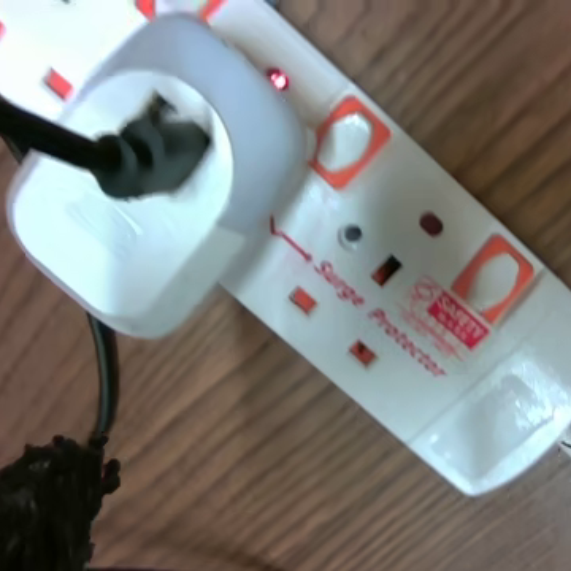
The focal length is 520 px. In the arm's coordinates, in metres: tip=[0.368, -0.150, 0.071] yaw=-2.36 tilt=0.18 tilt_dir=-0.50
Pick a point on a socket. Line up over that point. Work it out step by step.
Socket: pixel (402, 302)
Spot straight below the gripper: (361, 360)
Error right in the picture ≈ 0.011 m
Error up in the picture ≈ 0.017 m
Picture right, in the arm's axes = (cos(yaw), sin(yaw)) = (cos(-2.36), sin(-2.36)) = (-0.710, -0.704)
Picture up, in the arm's axes = (-sin(yaw), cos(yaw)) = (0.704, -0.710)
Move = error right · picture right + error up · picture up = 0.011 · (-0.710, -0.704) + 0.017 · (0.704, -0.710) = (0.004, -0.020) m
Target = tip + move = (0.368, -0.150) + (0.004, -0.020) = (0.372, -0.170) m
Length of the move = √(0.004² + (-0.020)²) = 0.02040 m
Lined up already (within 0.02 m)? 0.02040 ≥ 0.02, so no
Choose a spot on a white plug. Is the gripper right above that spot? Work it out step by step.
White plug: pixel (130, 251)
Spot straight below the gripper: (361, 360)
Error right in the picture ≈ -0.048 m
Error up in the picture ≈ 0.036 m
Picture right, in the arm's axes = (cos(yaw), sin(yaw)) = (cos(-2.36), sin(-2.36)) = (-0.710, -0.704)
Picture up, in the arm's axes = (-sin(yaw), cos(yaw)) = (0.704, -0.710)
Move = error right · picture right + error up · picture up = -0.048 · (-0.710, -0.704) + 0.036 · (0.704, -0.710) = (0.059, 0.008) m
Target = tip + move = (0.368, -0.150) + (0.059, 0.008) = (0.427, -0.142) m
Length of the move = √(0.059² + 0.008²) = 0.060 m
Lined up (within 0.02 m)? 0.060 ≥ 0.02, so no
